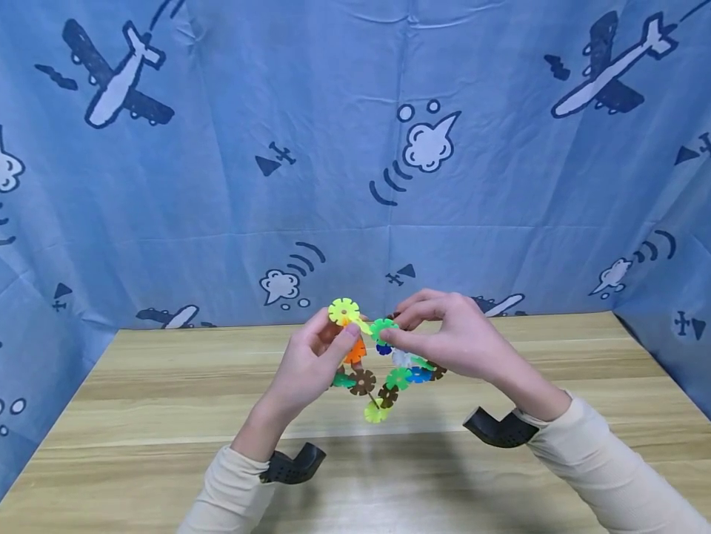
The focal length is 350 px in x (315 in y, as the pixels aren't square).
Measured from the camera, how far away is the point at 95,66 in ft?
1.424

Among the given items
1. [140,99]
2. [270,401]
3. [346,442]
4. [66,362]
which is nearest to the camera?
[270,401]

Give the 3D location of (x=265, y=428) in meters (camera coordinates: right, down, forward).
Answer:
(-0.085, 0.170, 0.337)

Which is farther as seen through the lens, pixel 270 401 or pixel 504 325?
pixel 504 325

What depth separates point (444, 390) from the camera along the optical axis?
0.584 meters

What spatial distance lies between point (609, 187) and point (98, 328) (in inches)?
38.01

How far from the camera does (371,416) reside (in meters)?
0.392

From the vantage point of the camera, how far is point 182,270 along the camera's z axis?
0.626m

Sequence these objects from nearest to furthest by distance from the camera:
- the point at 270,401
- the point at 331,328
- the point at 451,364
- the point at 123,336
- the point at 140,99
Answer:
the point at 451,364 → the point at 270,401 → the point at 331,328 → the point at 140,99 → the point at 123,336

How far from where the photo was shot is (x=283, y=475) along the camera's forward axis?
354mm

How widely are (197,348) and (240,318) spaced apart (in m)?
0.096

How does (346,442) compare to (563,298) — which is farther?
(563,298)

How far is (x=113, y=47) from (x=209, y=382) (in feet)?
1.780

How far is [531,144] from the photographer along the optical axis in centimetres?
50.5

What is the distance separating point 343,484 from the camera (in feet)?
1.559

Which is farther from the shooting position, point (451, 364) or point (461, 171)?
point (461, 171)

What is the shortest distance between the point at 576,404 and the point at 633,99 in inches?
17.76

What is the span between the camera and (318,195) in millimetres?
547

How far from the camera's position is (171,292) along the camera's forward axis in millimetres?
653

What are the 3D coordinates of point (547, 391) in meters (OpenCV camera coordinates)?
(0.158, 0.113, 0.290)

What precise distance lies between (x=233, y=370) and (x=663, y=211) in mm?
796

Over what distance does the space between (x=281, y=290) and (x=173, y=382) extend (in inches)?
9.72

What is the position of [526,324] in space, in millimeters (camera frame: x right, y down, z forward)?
(337, 125, 693)
